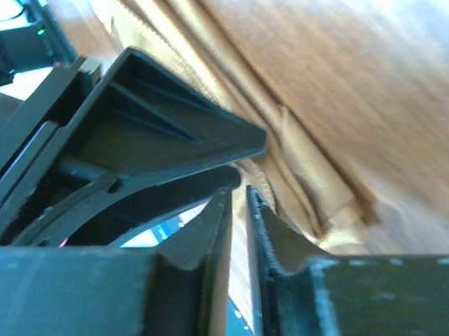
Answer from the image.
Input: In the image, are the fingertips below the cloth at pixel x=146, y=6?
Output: yes
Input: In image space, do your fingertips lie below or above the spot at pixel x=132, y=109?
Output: below
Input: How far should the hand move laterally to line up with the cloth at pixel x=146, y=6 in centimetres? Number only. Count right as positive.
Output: -6.2
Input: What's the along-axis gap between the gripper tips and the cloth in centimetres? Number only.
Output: 13.4
